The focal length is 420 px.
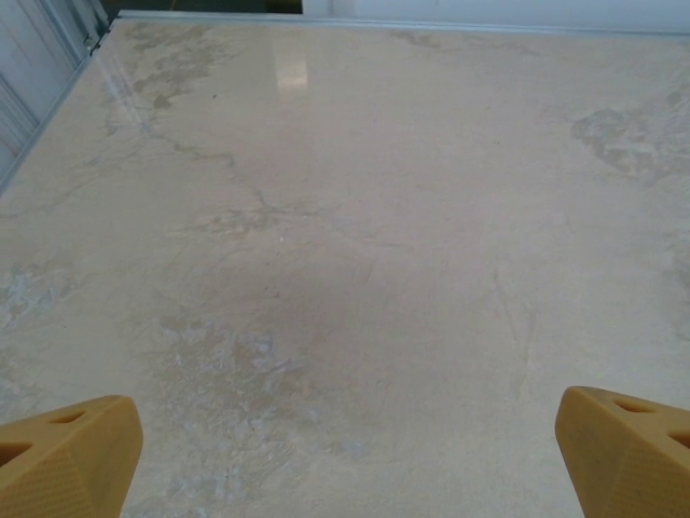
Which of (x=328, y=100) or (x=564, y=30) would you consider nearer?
(x=328, y=100)

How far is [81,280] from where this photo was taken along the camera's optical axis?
279 millimetres

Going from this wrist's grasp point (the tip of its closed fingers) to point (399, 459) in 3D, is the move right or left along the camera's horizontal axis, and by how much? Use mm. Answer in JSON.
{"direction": "right", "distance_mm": 28}

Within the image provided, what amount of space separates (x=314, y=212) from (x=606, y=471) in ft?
0.825

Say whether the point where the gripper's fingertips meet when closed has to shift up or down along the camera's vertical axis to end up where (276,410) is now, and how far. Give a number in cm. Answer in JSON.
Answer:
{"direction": "down", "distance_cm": 4.9}

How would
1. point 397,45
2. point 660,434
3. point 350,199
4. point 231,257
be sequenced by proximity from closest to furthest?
1. point 660,434
2. point 231,257
3. point 350,199
4. point 397,45

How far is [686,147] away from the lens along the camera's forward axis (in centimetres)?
34.2

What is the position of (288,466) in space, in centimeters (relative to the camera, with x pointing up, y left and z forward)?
(-10.8, 2.7, 21.8)

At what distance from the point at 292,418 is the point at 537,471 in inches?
5.15

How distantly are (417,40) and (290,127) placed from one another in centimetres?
17.7

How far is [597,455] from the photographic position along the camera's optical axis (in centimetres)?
8.1

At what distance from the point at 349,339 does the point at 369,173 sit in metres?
0.137

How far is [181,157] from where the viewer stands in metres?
0.340

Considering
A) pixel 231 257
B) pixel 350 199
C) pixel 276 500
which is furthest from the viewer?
pixel 350 199

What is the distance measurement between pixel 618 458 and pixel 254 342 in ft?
0.680

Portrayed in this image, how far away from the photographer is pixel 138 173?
0.331m

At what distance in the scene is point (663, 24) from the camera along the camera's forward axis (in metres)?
0.476

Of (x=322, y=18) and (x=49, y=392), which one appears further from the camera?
(x=322, y=18)

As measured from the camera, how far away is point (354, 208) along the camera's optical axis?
1.015 feet

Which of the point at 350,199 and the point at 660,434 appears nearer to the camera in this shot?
the point at 660,434

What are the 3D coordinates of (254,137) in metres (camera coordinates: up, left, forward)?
(0.101, 0.072, 0.351)

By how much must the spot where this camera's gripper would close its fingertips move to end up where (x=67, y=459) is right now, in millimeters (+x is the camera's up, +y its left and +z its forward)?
(0, 49, -21)

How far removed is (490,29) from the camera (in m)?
0.436

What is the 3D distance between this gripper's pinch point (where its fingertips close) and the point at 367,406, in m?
0.149

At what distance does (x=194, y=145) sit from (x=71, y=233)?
4.51 inches

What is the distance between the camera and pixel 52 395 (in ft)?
0.782

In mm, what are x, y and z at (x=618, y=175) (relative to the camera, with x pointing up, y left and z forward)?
(65, -216, 326)
